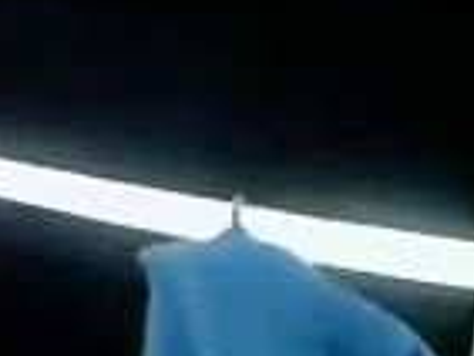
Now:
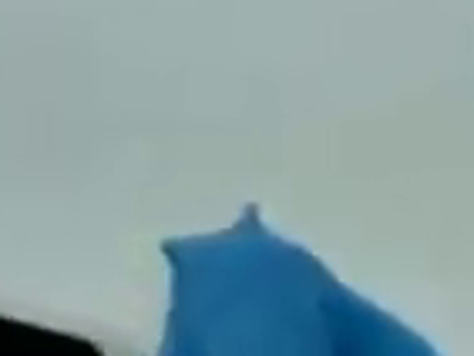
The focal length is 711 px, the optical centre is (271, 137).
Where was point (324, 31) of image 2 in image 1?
out of view
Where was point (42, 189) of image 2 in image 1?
out of view
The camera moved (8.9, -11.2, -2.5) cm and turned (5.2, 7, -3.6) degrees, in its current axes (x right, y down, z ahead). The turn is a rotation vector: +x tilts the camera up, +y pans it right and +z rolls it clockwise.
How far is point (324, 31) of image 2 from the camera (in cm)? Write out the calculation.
Same point in image 1: out of view, so can't triangulate
Depth ~ 25.5 cm
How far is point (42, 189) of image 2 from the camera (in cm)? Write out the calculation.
Same point in image 1: out of view, so can't triangulate
Depth ~ 24.0 cm
